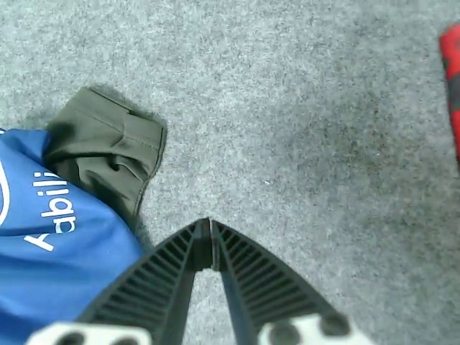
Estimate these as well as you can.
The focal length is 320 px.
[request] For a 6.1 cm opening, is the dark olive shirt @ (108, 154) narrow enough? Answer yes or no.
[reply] No.
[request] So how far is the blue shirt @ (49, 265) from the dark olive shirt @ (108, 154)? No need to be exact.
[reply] Approximately 8 cm.
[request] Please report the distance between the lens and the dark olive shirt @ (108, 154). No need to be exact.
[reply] Approximately 22 cm.
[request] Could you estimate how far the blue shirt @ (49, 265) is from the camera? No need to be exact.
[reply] Approximately 20 cm.
